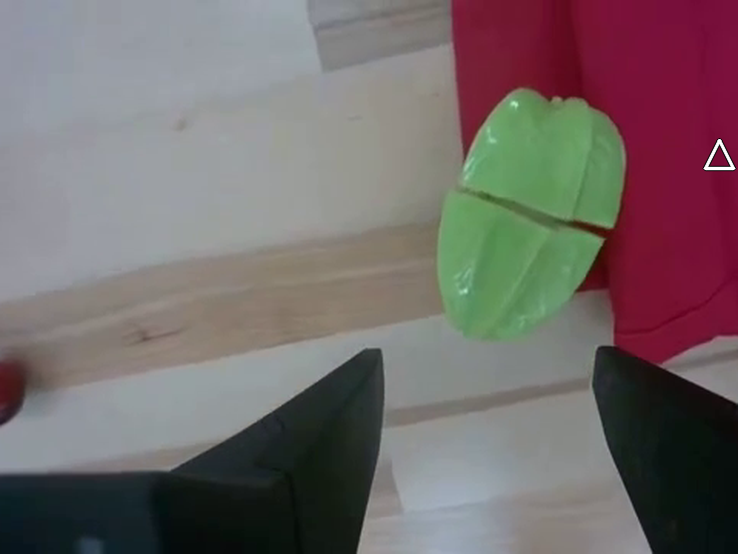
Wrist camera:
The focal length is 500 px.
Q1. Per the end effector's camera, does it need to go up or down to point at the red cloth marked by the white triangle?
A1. up

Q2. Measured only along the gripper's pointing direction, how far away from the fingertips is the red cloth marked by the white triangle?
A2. approximately 0.059 m

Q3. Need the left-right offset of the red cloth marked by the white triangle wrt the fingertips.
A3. right: 0.074 m

